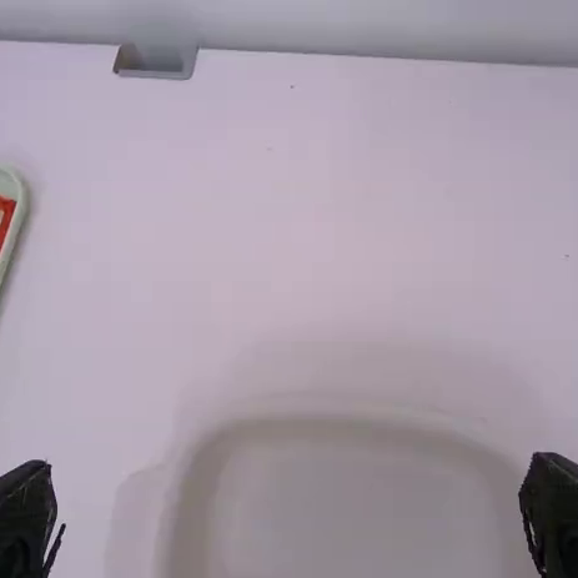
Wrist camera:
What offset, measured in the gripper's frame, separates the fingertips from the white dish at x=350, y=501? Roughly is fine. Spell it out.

Right one inch / down six inches / forward five inches.

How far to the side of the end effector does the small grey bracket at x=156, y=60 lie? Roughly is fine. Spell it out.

Left four inches.

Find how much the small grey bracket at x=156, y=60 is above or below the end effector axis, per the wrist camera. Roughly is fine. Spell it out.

Up three inches.

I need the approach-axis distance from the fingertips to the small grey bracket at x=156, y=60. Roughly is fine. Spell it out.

Fifteen inches.

